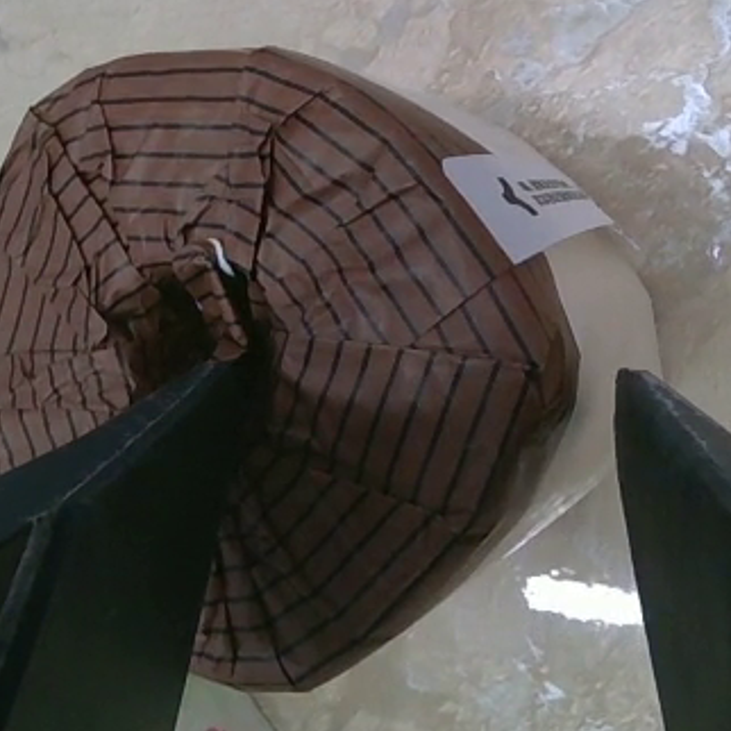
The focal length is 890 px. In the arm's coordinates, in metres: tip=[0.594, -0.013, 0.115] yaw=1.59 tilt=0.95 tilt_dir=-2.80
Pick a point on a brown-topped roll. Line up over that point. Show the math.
Brown-topped roll: pixel (425, 362)
Where the gripper would land: (424, 384)
Error right in the image ≈ 0.009 m
Error up in the image ≈ 0.006 m
Image right, in the arm's axes = (cos(yaw), sin(yaw)) = (cos(1.59), sin(1.59)) = (-0.019, 1.000)
Image up, in the arm's axes = (-sin(yaw), cos(yaw)) = (-1.000, -0.019)
Move = error right * image right + error up * image up = 0.009 * (-0.019, 1.000) + 0.006 * (-1.000, -0.019) = (-0.006, 0.009) m
Goal = tip + move = (0.594, -0.013) + (-0.006, 0.009) = (0.588, -0.004) m
Length of the move = sqrt((-0.006)^2 + 0.009^2) = 0.011 m
Lined up already (within 0.02 m)? 0.011 < 0.02, so yes
